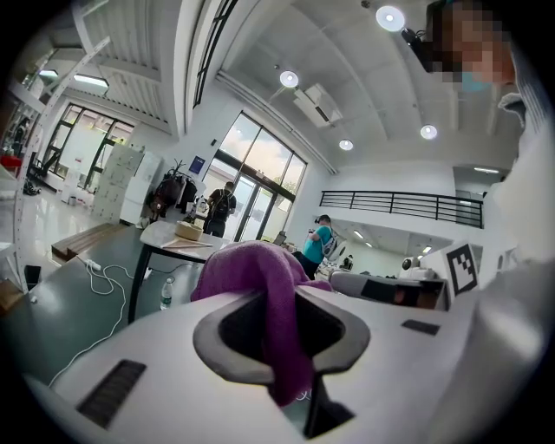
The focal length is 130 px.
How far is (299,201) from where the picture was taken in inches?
217.45

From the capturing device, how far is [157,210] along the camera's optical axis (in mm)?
2207

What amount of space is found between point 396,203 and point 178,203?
6.636 metres

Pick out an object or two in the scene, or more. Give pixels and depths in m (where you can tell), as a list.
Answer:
- cloth (260, 264)
- coat rack (173, 188): 2.371 m

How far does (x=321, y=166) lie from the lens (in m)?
6.033

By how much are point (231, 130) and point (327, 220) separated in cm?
420.2

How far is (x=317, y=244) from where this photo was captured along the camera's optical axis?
221.4 cm

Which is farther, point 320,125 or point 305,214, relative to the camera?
point 305,214

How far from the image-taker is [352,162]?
17.719ft

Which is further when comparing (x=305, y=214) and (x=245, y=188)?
(x=305, y=214)

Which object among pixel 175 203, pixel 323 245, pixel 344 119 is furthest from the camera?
pixel 344 119

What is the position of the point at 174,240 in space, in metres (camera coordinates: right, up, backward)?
(-0.654, -0.123, -0.718)

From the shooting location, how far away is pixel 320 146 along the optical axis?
212.82 inches

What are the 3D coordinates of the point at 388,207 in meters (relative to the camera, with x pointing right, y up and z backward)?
(3.963, 0.493, -3.769)

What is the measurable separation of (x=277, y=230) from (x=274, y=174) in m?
2.274

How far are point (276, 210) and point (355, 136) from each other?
15.113 feet

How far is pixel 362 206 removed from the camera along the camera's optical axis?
177.00 inches

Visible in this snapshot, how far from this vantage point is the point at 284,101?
3869mm
